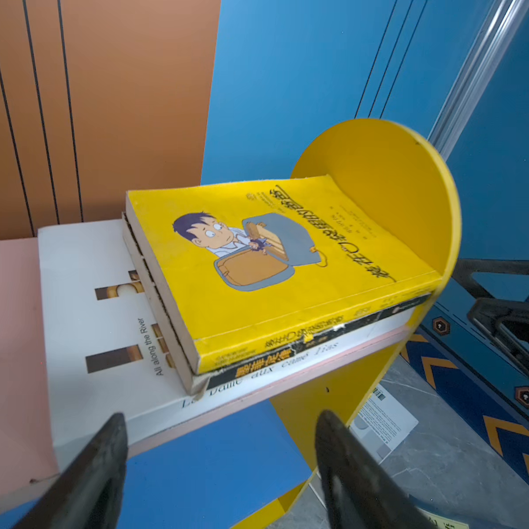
Q: If the gripper is at the image centre, which way, right or left, must it move in the image to get away from the white book at 84,283?
A: Right.
Q: With the camera turning leftward, would whatever is at the centre of the current view leave the shot earlier or later than the white book at 84,283?
A: Earlier.
